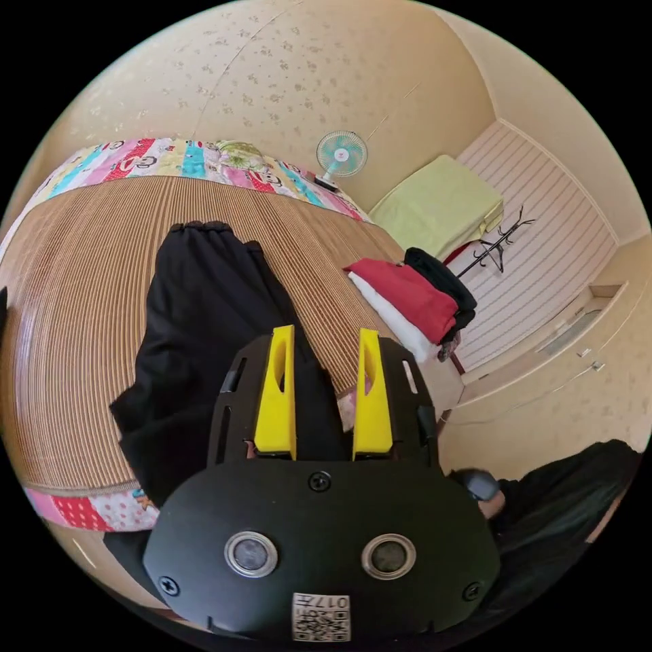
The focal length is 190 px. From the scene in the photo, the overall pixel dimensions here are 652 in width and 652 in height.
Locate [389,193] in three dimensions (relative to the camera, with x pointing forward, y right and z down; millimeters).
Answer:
(1767, 679, -1567)

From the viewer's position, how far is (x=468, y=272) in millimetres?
1752

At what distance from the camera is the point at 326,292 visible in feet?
1.573

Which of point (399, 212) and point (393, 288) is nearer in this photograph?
point (393, 288)

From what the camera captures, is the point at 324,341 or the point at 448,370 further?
the point at 448,370

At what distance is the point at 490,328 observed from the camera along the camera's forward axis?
1.758m

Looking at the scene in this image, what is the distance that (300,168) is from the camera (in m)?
1.157

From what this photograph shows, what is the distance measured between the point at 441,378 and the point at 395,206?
6.418 ft

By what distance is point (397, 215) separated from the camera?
1799 mm

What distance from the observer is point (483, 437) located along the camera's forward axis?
2.645 feet

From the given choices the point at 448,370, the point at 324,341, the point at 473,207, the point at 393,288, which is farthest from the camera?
the point at 448,370

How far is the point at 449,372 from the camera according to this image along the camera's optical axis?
2.030 metres

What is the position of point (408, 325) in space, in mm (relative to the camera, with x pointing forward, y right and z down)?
(527, 229, -21)

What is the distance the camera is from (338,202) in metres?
1.067

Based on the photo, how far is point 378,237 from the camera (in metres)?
1.027

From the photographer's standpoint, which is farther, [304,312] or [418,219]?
[418,219]

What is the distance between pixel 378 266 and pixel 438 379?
5.776 feet

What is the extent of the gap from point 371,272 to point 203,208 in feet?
1.744

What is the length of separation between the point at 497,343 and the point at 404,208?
1863 millimetres

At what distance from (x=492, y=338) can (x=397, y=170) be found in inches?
83.91

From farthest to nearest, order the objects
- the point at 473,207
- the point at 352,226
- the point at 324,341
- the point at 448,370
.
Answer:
the point at 448,370 > the point at 473,207 > the point at 352,226 > the point at 324,341

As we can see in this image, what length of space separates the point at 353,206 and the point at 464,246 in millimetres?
1397

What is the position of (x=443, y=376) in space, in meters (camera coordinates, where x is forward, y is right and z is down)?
(1.907, 1.294, 0.492)
